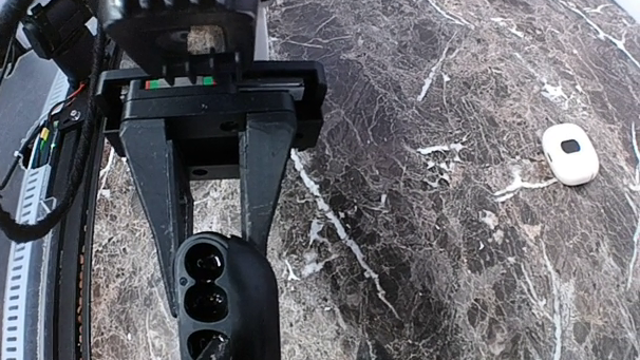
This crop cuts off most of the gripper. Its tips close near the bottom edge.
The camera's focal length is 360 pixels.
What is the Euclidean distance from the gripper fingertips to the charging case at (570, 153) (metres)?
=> around 0.260 metres
